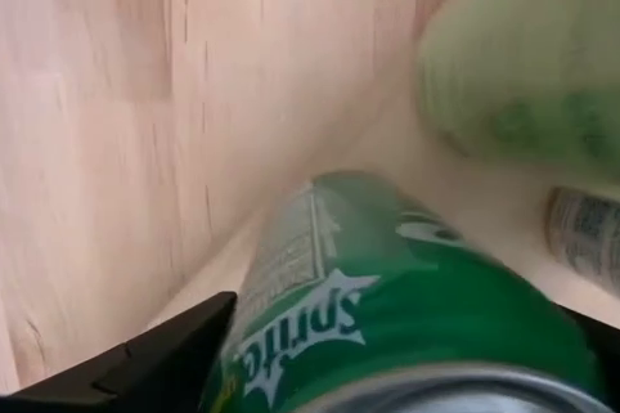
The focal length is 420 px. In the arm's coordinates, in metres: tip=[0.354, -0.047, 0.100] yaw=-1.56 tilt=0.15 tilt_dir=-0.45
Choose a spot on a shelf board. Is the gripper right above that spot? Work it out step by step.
Shelf board: at (493, 205)
Where the gripper would land: (343, 224)
Error right in the image ≈ 0.057 m
Error up in the image ≈ 0.016 m
Image right, in the arm's axes = (cos(yaw), sin(yaw)) = (cos(-1.56), sin(-1.56)) = (0.011, -1.000)
Image up, in the arm's axes = (-sin(yaw), cos(yaw)) = (1.000, 0.011)
Move = error right · image right + error up · image up = 0.057 · (0.011, -1.000) + 0.016 · (1.000, 0.011) = (0.017, -0.057) m
Target = tip + move = (0.354, -0.047) + (0.017, -0.057) = (0.371, -0.104) m
Distance to move = √(0.017² + (-0.057)²) = 0.059 m
Lined up (within 0.02 m)? 0.059 ≥ 0.02, so no
